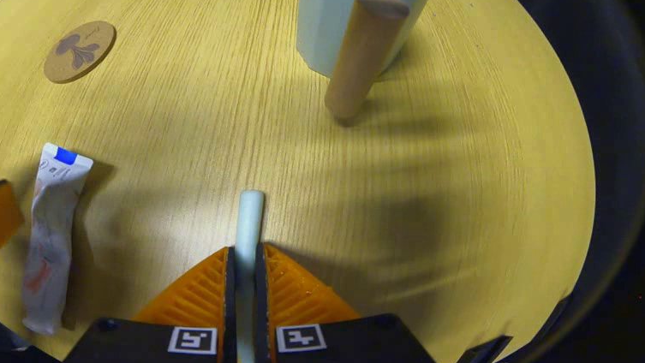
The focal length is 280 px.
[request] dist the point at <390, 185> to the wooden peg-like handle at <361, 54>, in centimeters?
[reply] 9.7 centimeters
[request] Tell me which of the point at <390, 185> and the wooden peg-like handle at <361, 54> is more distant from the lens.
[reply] the point at <390, 185>
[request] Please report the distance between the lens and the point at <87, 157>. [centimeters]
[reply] 13.9 centimeters
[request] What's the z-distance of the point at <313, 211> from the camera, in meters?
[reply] 0.162 meters
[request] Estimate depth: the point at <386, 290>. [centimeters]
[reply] 16.0 centimeters
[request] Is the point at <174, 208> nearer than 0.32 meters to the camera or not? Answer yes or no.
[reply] yes
